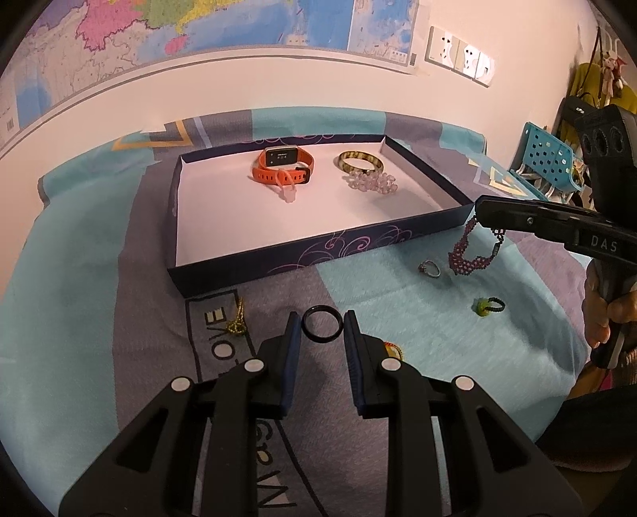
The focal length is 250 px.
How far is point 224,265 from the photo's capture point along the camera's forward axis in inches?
5.90

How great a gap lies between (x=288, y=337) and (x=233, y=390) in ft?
0.119

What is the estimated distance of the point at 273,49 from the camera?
273 millimetres

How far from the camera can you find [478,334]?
159mm

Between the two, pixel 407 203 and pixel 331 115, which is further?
pixel 331 115

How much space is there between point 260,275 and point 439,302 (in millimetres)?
141

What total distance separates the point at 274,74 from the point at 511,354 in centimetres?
46.9

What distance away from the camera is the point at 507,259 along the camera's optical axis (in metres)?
0.224

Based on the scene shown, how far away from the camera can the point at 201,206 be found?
22.1cm

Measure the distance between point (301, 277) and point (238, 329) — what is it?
0.198ft

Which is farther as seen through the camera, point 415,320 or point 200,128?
point 200,128

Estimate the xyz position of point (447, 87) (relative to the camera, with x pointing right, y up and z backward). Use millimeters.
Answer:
(291, 390, -406)

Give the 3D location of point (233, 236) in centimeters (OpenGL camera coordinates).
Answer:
(-7.4, 1.8, -19.9)

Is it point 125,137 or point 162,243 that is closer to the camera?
point 162,243

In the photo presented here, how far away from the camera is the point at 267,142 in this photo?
0.921ft

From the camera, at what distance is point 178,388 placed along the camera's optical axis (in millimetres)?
62

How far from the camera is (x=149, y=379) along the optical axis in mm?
110
